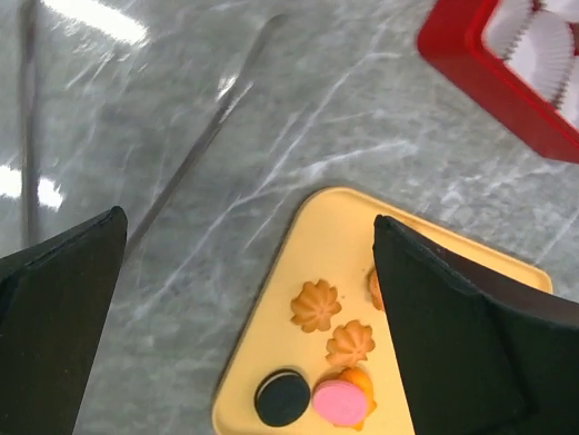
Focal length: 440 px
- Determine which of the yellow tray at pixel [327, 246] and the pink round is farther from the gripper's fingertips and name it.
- the pink round
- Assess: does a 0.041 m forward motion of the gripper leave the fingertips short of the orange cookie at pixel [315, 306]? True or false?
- true
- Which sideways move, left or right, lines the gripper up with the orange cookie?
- right
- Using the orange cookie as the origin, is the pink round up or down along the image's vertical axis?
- down
